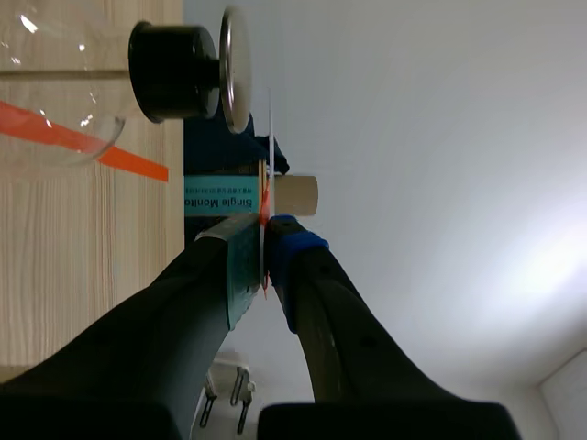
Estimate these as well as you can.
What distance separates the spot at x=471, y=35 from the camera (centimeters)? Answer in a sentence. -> The spot at x=471, y=35 sits about 88 cm away.
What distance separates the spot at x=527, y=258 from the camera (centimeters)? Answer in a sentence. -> The spot at x=527, y=258 sits about 139 cm away.
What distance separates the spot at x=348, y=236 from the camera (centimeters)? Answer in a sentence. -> The spot at x=348, y=236 sits about 136 cm away.
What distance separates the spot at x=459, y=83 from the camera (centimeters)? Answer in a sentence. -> The spot at x=459, y=83 sits about 95 cm away.
